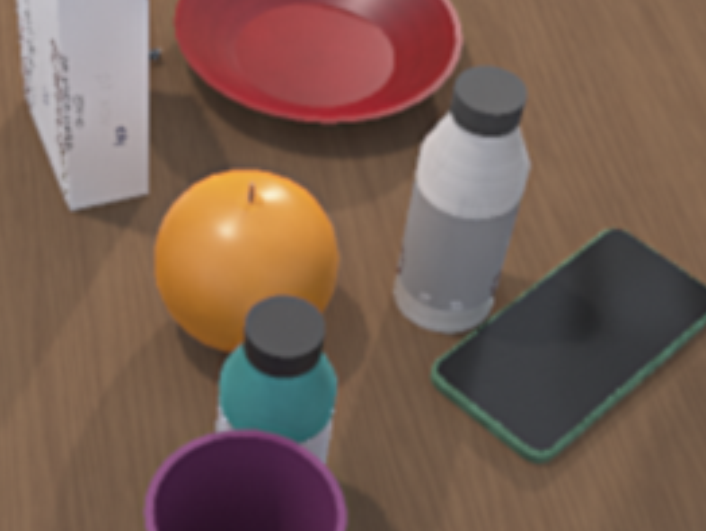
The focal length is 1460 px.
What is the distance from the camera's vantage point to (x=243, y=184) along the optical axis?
642 millimetres

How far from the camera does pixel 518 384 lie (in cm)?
66.9

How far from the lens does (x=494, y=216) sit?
643 mm

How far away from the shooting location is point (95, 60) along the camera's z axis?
0.663 m

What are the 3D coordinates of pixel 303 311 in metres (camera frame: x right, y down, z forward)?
(-0.019, 0.017, 0.548)

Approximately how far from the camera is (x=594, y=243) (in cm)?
73.5

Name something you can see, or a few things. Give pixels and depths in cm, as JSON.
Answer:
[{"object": "plate", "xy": [319, 30], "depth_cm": 83.3}, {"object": "box", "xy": [82, 4], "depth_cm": 63.7}, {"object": "bottle", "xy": [464, 203], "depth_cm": 63.5}]

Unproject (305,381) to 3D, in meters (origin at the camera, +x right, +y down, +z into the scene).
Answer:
(-0.018, 0.043, 0.547)

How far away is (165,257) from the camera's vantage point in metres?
0.637

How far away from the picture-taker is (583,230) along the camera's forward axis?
0.752m

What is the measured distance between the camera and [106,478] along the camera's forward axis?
0.620 m
